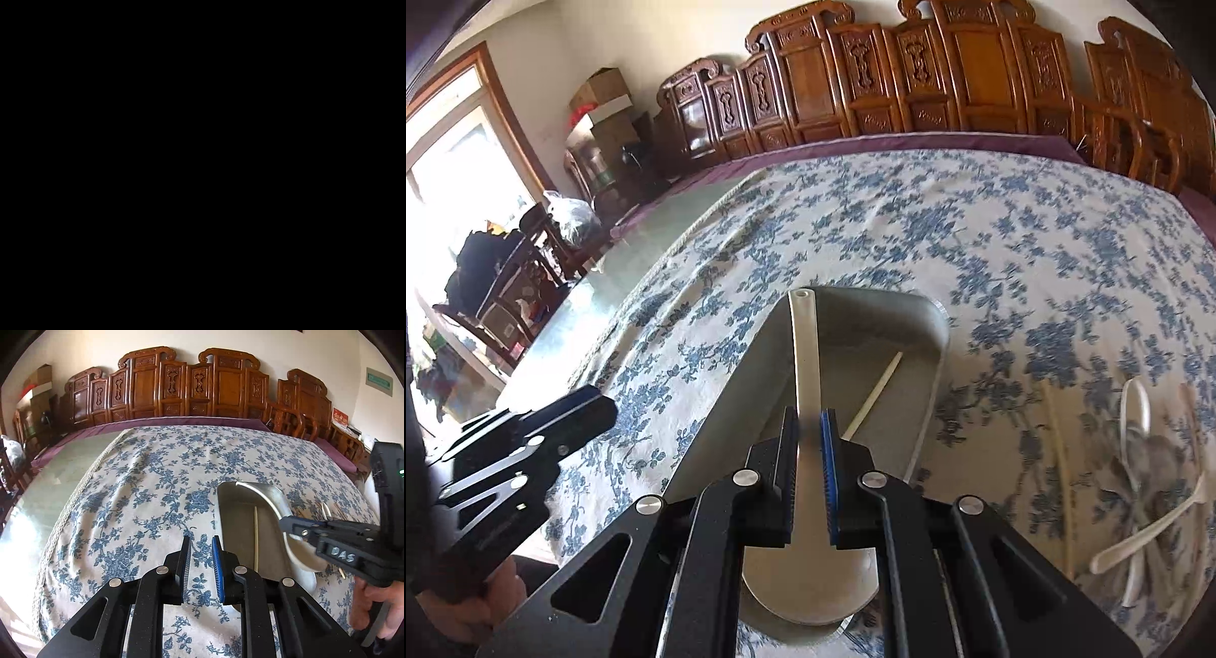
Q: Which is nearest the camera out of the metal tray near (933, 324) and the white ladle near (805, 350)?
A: white ladle
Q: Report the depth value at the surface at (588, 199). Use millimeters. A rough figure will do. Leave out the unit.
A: 1360
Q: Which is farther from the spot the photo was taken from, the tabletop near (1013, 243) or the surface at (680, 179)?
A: surface at (680, 179)
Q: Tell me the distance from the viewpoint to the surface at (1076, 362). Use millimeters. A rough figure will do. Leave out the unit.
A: 172
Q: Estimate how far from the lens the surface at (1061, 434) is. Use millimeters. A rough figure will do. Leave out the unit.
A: 148
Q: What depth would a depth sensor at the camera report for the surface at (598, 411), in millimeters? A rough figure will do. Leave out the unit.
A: 127
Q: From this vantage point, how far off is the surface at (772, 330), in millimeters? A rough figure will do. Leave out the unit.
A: 222
